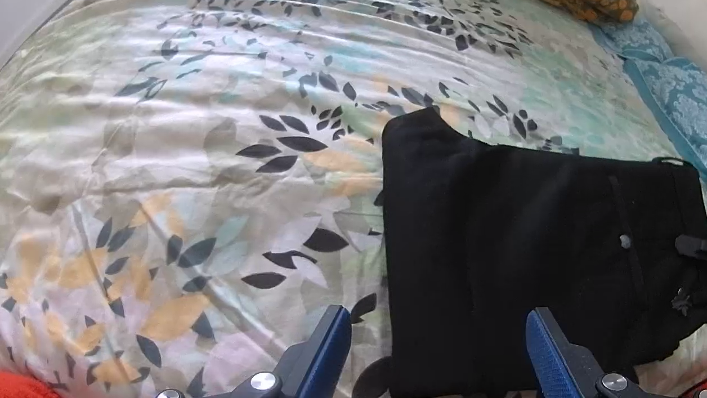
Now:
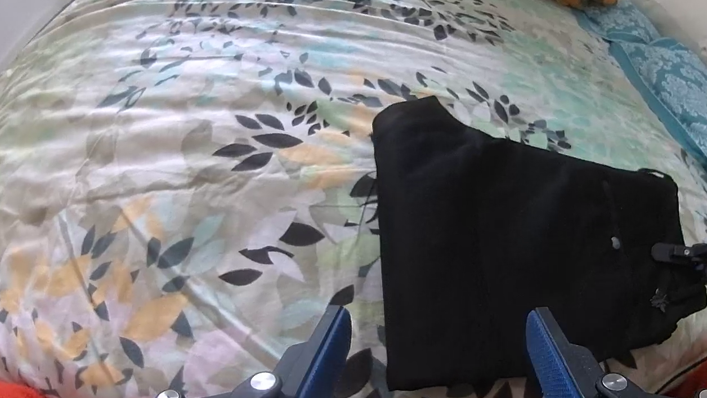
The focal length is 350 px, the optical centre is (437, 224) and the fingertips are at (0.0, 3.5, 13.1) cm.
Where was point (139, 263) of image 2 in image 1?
[158, 261]
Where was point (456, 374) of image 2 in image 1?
[462, 380]
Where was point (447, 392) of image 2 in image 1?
out of view
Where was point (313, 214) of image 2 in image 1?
[338, 221]
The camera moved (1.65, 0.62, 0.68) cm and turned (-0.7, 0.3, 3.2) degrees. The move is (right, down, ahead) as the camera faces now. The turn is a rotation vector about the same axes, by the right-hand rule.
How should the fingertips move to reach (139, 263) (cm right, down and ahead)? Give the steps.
Match in image 1: (158, 261)
Lens distortion: too large to triangulate
Estimated depth ≈ 17.7 cm
Right of the camera ≈ -20.9 cm
Down from the camera ≈ 2.7 cm
Offset = (right, down, depth) − fingertips = (-20.9, 2.7, 17.7) − (0.0, 3.5, 13.1) = (-20.9, -0.8, 4.6) cm
Would the fingertips close on that exact spot? no
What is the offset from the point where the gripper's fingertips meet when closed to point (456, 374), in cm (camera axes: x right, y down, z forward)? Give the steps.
Match in image 1: (462, 380)
Lens distortion: too large to triangulate
Estimated depth ≈ 20.6 cm
Right of the camera ≈ 1.2 cm
Down from the camera ≈ 9.5 cm
Offset = (right, down, depth) − fingertips = (1.2, 9.5, 20.6) − (0.0, 3.5, 13.1) = (1.2, 6.0, 7.5) cm
Would the fingertips close on that exact spot? no
